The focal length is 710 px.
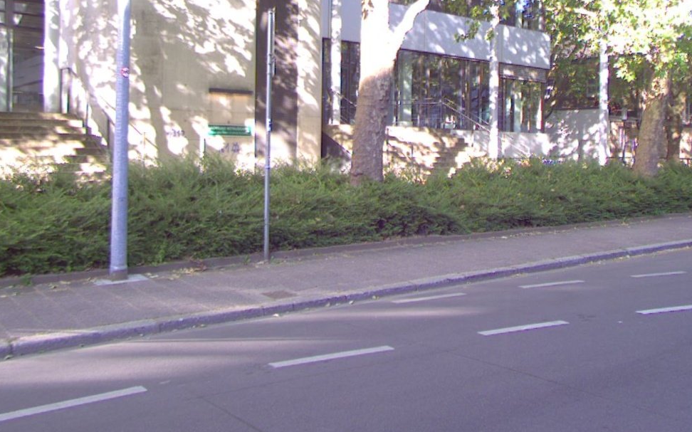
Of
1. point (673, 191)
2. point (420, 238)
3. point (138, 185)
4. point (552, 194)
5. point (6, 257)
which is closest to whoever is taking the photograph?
point (6, 257)

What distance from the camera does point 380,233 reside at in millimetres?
10892

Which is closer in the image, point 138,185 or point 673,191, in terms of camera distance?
point 138,185

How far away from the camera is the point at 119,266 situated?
808cm

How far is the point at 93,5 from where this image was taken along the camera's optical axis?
16.3m

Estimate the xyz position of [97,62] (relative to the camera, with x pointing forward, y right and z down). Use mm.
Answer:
(16456, -5802, -3448)

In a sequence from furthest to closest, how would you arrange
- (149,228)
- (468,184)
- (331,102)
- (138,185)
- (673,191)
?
1. (331,102)
2. (673,191)
3. (468,184)
4. (138,185)
5. (149,228)

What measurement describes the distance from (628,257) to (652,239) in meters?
1.76

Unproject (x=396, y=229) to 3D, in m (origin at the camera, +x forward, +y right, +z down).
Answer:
(11.18, 0.79, 0.20)

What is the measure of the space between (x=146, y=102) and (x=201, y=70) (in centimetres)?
161

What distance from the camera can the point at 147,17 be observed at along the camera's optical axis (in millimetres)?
16444

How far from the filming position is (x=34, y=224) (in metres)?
8.16

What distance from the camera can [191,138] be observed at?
686 inches

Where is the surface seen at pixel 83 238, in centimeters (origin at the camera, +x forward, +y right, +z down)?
(817, -298, 24)

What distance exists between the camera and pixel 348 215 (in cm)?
1063

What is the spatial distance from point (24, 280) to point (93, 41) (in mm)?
10182

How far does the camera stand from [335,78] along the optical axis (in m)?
21.2

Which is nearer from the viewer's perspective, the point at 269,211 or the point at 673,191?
the point at 269,211

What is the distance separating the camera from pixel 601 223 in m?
14.4

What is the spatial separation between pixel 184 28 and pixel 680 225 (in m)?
12.0

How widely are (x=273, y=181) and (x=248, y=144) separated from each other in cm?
757

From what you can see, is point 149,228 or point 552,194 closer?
point 149,228

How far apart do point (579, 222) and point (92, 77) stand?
1133 centimetres
